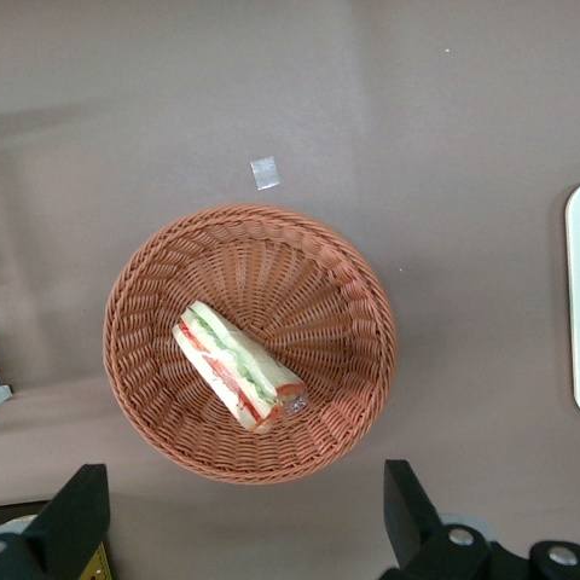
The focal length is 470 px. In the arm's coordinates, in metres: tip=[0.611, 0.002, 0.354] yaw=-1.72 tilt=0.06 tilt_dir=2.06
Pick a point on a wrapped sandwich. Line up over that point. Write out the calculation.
Wrapped sandwich: pixel (238, 369)
Going straight down, the gripper lands at: (280, 281)
Offset right in the picture ~ -0.034 m
Offset up in the picture ~ -0.067 m
Picture right, in the arm's axes = (cos(yaw), sin(yaw)) = (cos(-1.72), sin(-1.72)) = (-0.149, -0.989)
Picture up, in the arm's axes = (-sin(yaw), cos(yaw)) = (0.989, -0.149)
Move = offset right * picture right + offset up * picture up = -0.034 * (-0.149, -0.989) + (-0.067) * (0.989, -0.149) = (-0.061, 0.044) m
New position = tip + move = (0.611, 0.002) + (-0.061, 0.044) = (0.550, 0.046) m
Distance to move = sqrt((-0.061)**2 + 0.044**2) = 0.075 m
Lined up already (within 0.02 m)? 0.075 >= 0.02, so no
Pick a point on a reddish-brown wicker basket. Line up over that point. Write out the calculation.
Reddish-brown wicker basket: pixel (346, 278)
Going straight down, the gripper lands at: (280, 281)
Offset right in the picture ~ 0.068 m
Offset up in the picture ~ 0.006 m
Picture right, in the arm's axes = (cos(yaw), sin(yaw)) = (cos(-1.72), sin(-1.72)) = (-0.149, -0.989)
Picture up, in the arm's axes = (-sin(yaw), cos(yaw)) = (0.989, -0.149)
Move = offset right * picture right + offset up * picture up = 0.068 * (-0.149, -0.989) + 0.006 * (0.989, -0.149) = (-0.004, -0.068) m
New position = tip + move = (0.611, 0.002) + (-0.004, -0.068) = (0.607, -0.066) m
Distance to move = sqrt((-0.004)**2 + (-0.068)**2) = 0.068 m
Lined up already (within 0.02 m)? 0.068 >= 0.02, so no
